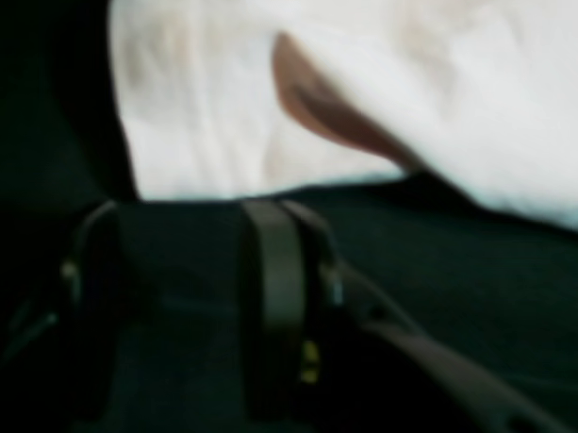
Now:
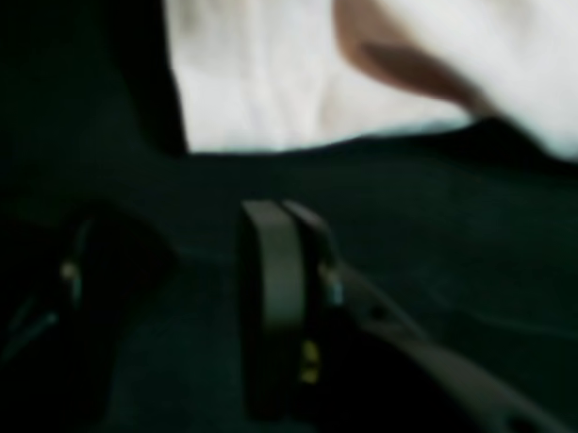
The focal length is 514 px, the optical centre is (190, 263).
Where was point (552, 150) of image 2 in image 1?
[479, 201]
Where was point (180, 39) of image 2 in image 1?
[127, 92]
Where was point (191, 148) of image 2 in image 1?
[143, 196]
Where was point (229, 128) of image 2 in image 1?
[178, 177]
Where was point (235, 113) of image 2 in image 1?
[183, 163]
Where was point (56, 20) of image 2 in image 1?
[11, 70]
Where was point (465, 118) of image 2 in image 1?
[399, 171]
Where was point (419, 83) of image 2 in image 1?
[355, 138]
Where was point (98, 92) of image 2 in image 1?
[51, 141]
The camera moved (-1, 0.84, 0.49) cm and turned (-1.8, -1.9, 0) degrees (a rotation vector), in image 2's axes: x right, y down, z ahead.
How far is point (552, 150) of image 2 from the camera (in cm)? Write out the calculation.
Same point in image 1: (479, 201)
Lens distortion: small
With the camera's turn undone = (479, 201) rotated by (1.8, 1.9, 0) degrees = (503, 183)
Shift in x = 503 - 552 = -49 px
Pixels from centre = 503 - 190 = 313 px
Depth = (focal length × move right - pixels from centre × move ahead) / shift = (514 × (-1) - 313 × 0.49) / (-49) = (-514 - 153.37) / (-49) = -667.37 / (-49) = 13.6 cm
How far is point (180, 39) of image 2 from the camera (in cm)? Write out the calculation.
Same point in image 1: (127, 92)
Lens distortion: small
With the camera's turn undone = (127, 92) rotated by (1.8, 1.9, 0) degrees = (144, 75)
Shift in x = 144 - 180 = -36 px
Pixels from centre = 144 - 190 = -46 px
Depth = (focal length × move right - pixels from centre × move ahead) / shift = (514 × (-1) - (-46) × 0.49) / (-36) = (-514 - (-22.54)) / (-36) = -491.46 / (-36) = 13.7 cm
